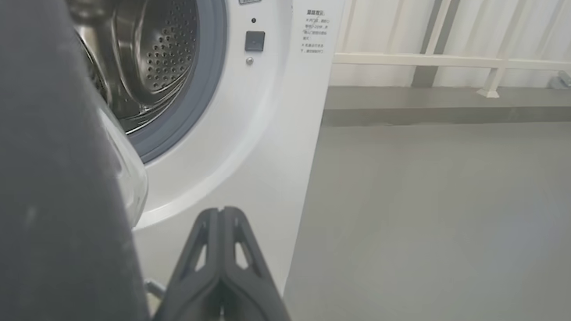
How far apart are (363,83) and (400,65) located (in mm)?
158

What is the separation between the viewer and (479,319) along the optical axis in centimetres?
73.8

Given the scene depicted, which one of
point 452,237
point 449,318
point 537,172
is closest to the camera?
point 449,318

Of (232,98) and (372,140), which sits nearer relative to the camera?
(232,98)

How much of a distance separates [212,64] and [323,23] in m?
0.13

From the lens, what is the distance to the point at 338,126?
4.722 feet

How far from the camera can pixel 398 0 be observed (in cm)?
140.7

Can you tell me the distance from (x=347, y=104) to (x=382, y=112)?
0.13 meters

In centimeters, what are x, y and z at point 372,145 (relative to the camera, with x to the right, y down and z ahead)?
(28.0, -4.8, 131.8)

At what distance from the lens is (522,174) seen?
1285 millimetres

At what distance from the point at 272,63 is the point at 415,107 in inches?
46.55

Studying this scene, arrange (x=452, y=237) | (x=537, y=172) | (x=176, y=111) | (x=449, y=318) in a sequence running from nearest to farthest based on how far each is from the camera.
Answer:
(x=176, y=111) < (x=449, y=318) < (x=452, y=237) < (x=537, y=172)

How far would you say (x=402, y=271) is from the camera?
818 millimetres

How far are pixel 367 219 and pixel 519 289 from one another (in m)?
0.32

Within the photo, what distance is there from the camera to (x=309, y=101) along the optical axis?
0.48 m

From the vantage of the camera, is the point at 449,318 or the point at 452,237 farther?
the point at 452,237

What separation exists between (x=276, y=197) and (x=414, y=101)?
116.3 cm

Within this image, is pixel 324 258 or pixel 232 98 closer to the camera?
pixel 232 98

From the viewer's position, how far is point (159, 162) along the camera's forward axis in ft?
1.53

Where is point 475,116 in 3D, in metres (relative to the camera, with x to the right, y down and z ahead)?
(0.727, -0.170, 1.601)

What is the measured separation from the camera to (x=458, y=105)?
1581 millimetres

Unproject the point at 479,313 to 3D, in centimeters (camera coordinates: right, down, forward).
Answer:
(34.5, 27.6, 75.1)

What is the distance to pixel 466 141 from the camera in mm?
1455
